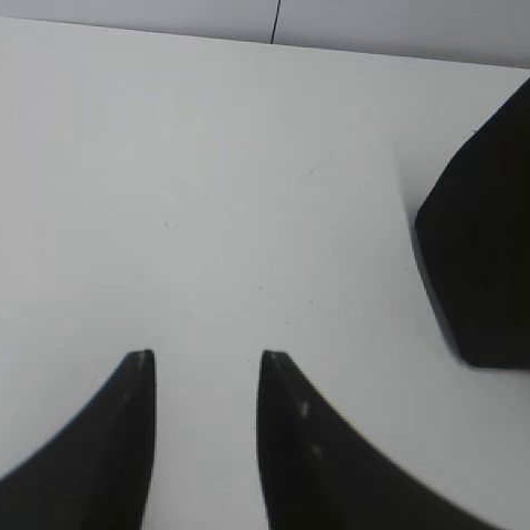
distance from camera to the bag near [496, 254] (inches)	14.1
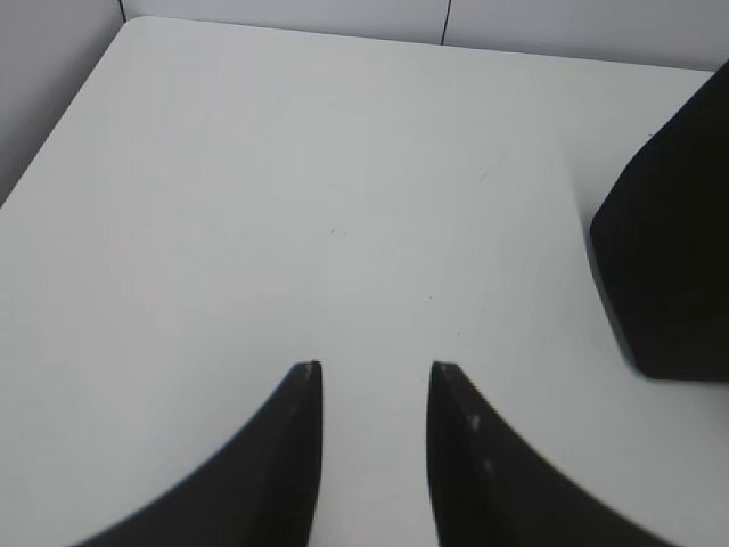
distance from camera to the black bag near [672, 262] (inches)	14.1
